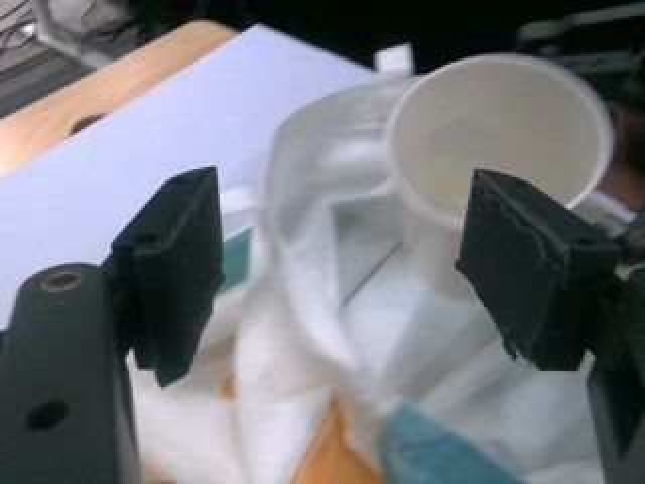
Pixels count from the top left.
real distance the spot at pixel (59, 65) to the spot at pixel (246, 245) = 1672 mm.
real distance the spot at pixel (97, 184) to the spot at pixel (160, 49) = 263 mm.
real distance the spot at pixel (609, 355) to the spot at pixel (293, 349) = 173 mm.
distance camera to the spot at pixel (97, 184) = 363 mm.
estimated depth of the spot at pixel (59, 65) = 1559 mm.
